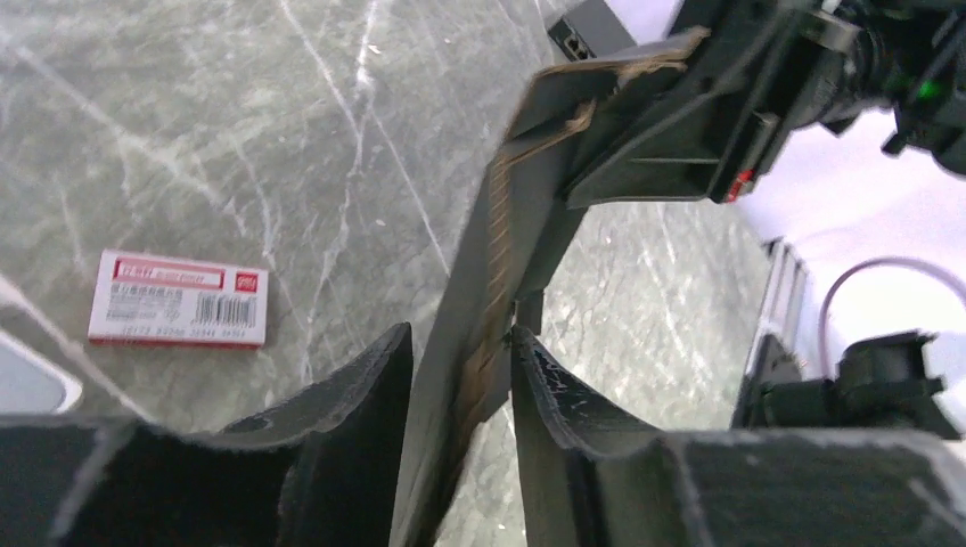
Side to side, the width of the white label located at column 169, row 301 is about 0.039 m.
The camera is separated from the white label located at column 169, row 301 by 0.217 m.
